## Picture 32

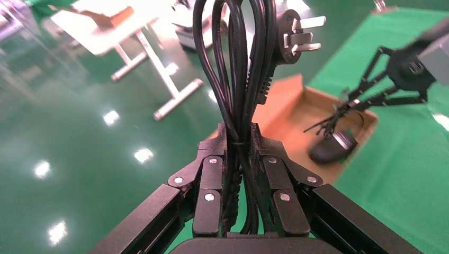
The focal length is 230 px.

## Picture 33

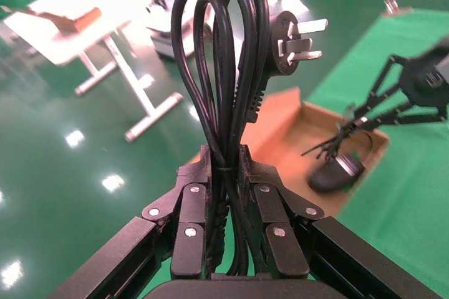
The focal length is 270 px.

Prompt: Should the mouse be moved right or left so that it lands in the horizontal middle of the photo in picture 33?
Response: left

